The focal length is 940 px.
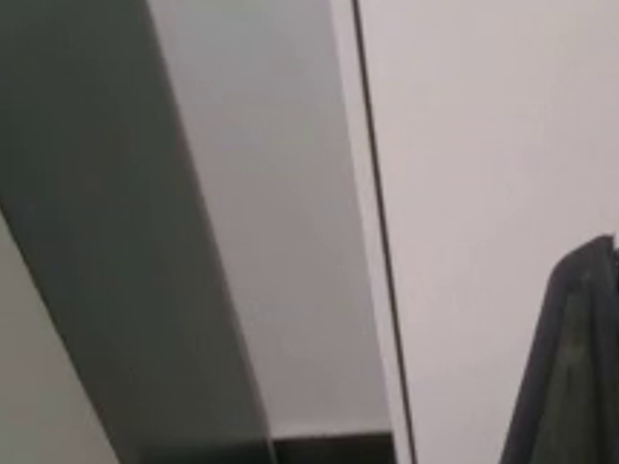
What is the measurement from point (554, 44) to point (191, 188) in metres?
0.430

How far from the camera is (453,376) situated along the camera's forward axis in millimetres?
546

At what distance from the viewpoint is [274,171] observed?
2.618 ft

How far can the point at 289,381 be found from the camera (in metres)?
0.961

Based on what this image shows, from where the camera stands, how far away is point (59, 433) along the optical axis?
60.2 centimetres

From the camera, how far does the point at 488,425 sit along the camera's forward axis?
22.57 inches

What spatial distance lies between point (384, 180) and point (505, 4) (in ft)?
0.337

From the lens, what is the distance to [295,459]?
3.362ft

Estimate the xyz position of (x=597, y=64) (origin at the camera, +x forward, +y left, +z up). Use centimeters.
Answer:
(41.2, -12.5, 7.4)

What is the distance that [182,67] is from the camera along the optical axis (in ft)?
2.457

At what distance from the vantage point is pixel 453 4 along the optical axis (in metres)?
0.399

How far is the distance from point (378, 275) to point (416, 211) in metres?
0.043

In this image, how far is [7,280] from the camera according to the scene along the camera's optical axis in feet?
1.720

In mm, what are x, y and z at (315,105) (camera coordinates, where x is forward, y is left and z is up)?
(755, -7, 95)

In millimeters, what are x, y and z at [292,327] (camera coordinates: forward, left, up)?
(911, 15, -89)
